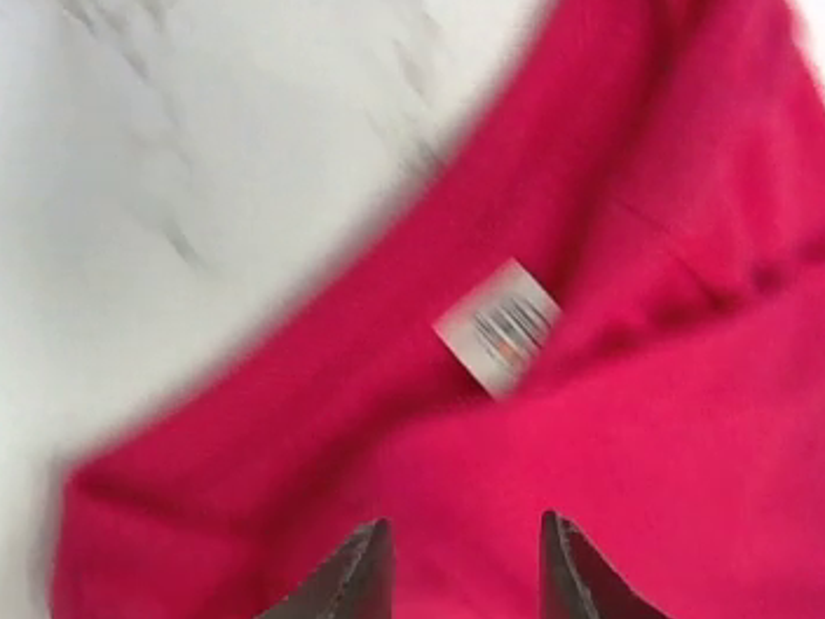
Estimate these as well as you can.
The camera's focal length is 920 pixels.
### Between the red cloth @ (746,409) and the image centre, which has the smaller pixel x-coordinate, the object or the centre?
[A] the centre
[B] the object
A

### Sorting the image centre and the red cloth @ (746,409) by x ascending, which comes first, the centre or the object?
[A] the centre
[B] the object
A

